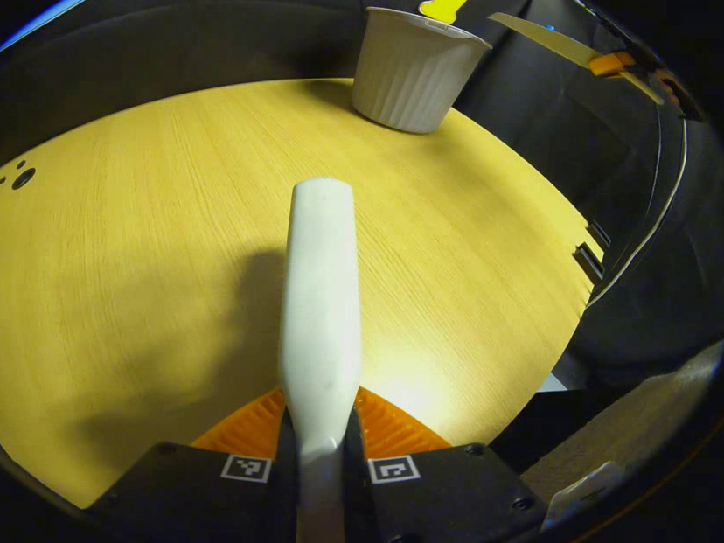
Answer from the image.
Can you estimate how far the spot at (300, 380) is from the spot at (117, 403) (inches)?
5.5 inches

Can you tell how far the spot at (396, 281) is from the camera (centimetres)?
22.1 centimetres

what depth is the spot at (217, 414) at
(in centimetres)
13.2 centimetres

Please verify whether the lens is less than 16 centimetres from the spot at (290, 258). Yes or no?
Yes

